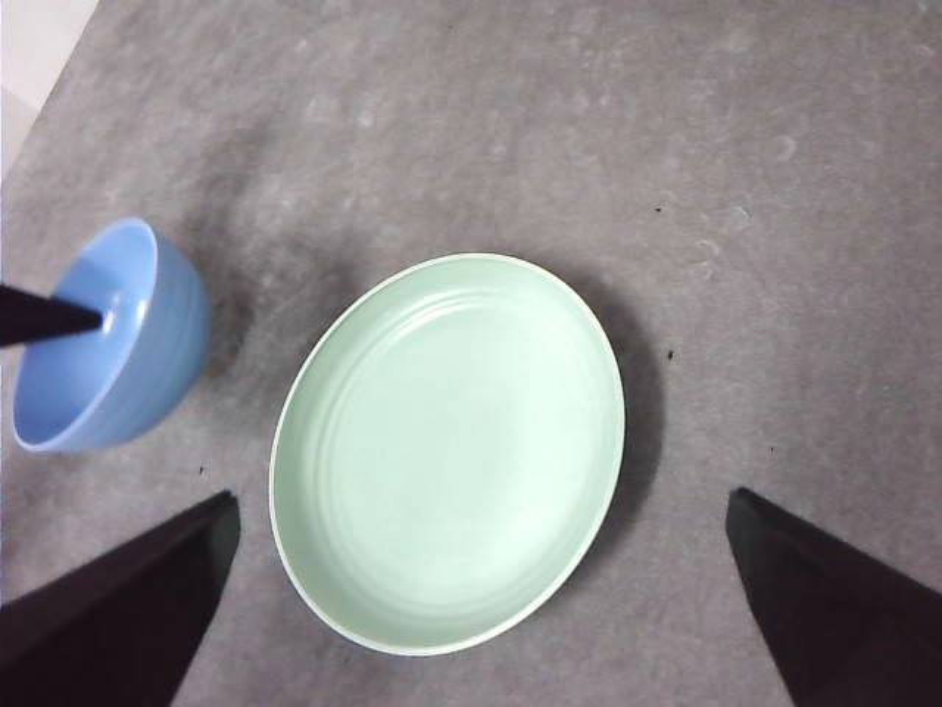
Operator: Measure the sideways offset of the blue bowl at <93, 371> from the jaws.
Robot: left: 0.248 metres
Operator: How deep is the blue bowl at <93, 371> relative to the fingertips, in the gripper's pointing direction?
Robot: 0.287 metres
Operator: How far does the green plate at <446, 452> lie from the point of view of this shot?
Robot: 0.347 metres
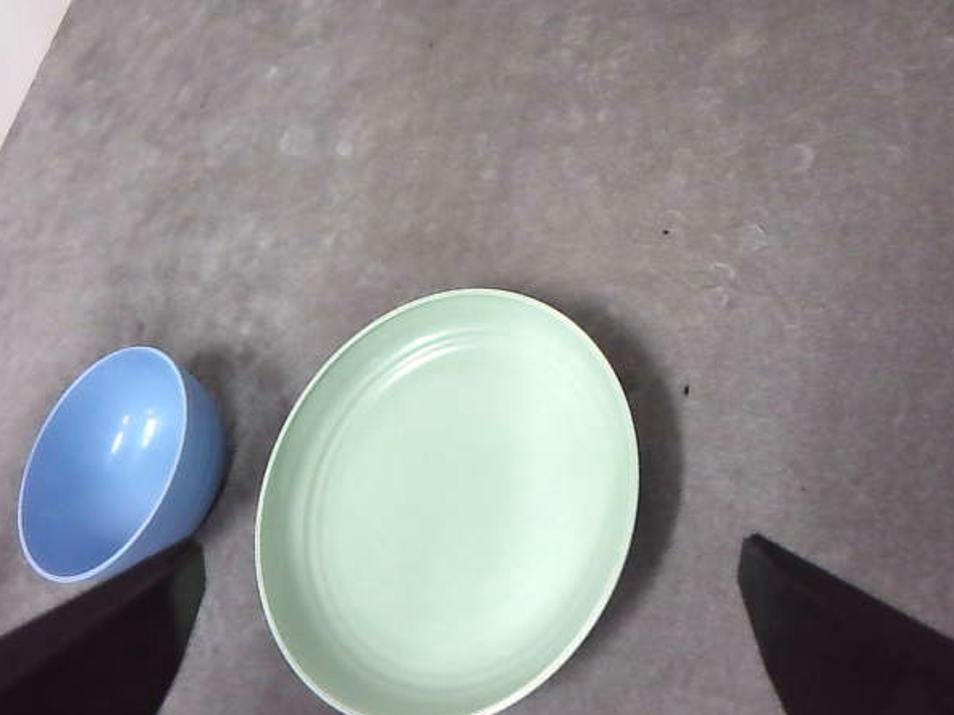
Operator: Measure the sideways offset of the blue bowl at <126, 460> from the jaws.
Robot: left: 0.218 metres
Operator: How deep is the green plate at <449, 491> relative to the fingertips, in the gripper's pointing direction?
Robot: 0.204 metres
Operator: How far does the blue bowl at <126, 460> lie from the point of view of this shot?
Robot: 0.463 metres
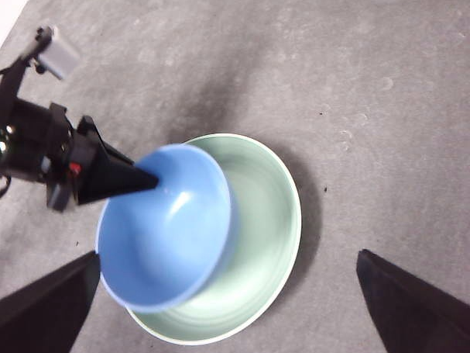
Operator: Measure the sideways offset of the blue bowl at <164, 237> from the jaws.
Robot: left: 0.063 metres
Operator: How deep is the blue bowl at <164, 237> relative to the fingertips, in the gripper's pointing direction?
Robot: 0.195 metres
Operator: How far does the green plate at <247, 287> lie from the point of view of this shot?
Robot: 0.310 metres
